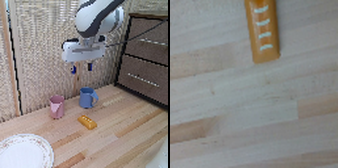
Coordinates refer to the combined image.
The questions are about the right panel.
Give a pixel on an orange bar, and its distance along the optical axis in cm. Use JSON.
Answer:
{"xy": [261, 26], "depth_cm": 30.2}

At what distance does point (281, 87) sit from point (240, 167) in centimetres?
17.1

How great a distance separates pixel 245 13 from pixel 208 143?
21.8 cm

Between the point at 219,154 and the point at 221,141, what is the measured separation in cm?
2.7

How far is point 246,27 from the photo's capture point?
32.3 cm

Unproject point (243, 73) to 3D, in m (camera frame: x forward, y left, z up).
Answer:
(0.355, 0.019, 0.014)

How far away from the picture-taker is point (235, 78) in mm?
358

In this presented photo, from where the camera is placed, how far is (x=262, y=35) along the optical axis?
12.06 inches

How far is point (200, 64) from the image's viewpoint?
0.348 meters

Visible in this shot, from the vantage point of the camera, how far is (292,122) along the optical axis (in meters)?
0.392

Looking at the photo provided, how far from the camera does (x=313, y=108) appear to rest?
38.1 centimetres

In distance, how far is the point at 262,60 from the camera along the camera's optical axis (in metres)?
0.320

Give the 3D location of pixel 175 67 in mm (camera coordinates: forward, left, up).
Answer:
(352, 139, 22)

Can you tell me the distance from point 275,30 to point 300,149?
0.686ft

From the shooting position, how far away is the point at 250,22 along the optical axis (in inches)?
11.98
